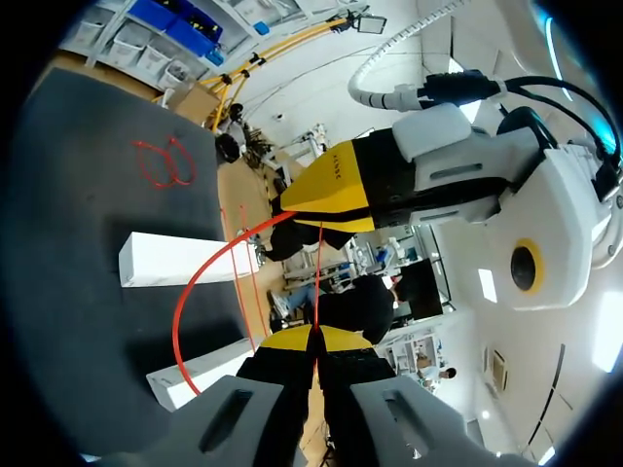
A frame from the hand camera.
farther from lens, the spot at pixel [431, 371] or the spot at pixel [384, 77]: the spot at pixel [431, 371]
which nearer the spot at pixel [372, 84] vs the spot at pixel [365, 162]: the spot at pixel [365, 162]
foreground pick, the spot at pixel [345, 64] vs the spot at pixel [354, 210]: the spot at pixel [354, 210]
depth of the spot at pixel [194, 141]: 0.49 m
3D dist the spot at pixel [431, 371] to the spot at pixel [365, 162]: 3.78 m
